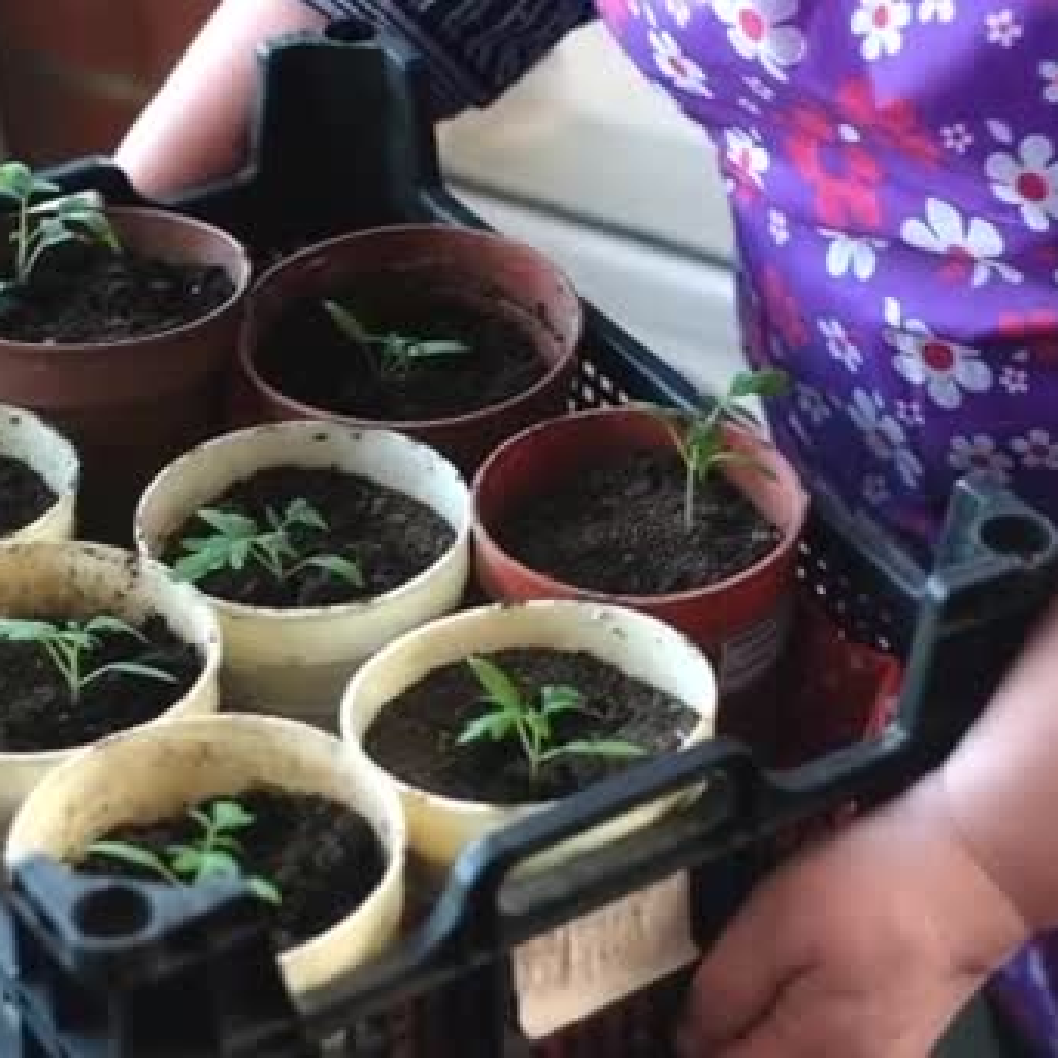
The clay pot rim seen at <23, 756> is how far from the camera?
39.7 inches

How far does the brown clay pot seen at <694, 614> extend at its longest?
4.2 inches

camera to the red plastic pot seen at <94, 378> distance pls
44.9 inches

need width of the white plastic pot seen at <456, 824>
4.0 inches

